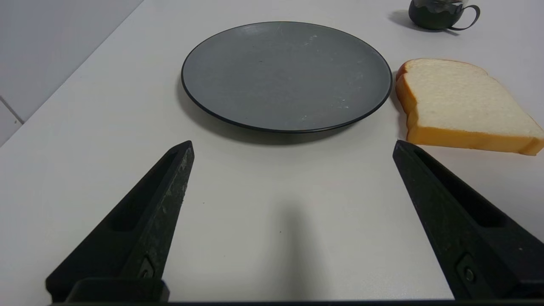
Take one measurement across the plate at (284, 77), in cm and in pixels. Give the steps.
Real size ≈ 21.9 cm
Edges: (181, 77), (392, 77)
Size in pixels = 392 − 181 = 211 px
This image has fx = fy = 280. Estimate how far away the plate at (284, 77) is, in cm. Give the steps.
Depth = focal length × real size ÷ size in pixels = 280 × 21.9 ÷ 211 = 29.1 cm
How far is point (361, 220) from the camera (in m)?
0.202
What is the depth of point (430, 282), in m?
0.172
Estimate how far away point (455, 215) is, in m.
0.080
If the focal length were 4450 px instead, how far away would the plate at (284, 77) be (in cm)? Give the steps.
Depth = focal length × real size ÷ size in pixels = 4450 × 21.9 ÷ 211 = 461.9 cm
